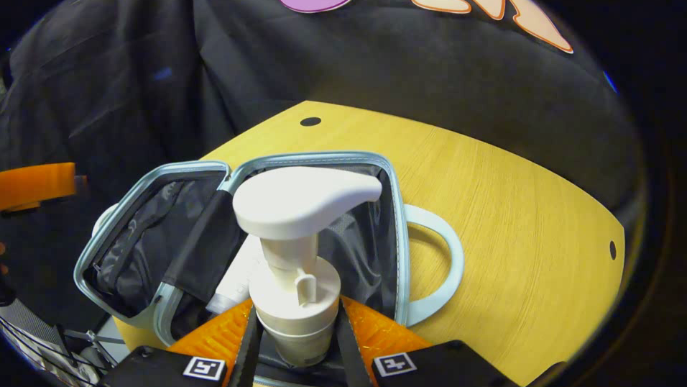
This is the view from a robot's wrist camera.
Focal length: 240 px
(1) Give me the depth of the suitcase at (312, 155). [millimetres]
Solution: 301 mm.
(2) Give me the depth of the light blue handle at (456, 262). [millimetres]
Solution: 206 mm.
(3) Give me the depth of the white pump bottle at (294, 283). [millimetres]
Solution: 88 mm.
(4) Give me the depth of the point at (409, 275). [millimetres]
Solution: 188 mm.
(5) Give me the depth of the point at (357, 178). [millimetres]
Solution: 86 mm.
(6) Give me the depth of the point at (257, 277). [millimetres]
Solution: 98 mm.
